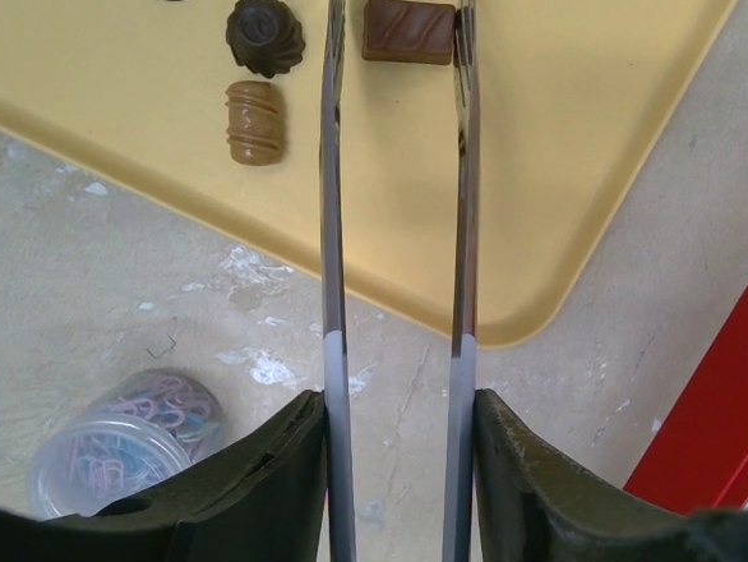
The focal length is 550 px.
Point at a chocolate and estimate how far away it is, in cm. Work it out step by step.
Pixel: (266, 42)
Edge pixels: (226, 37), (301, 37)
Apparent span = 301 − 226 = 75 px
Actual span ≈ 2.8 cm
Depth = focal length × actual span / apparent span = 550 × 2.8 / 75 = 20.5 cm
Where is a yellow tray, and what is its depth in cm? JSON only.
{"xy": [97, 74], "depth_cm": 21.3}
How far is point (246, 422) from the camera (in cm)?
26.1
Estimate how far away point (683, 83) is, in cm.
22.1
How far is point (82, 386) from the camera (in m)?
0.250
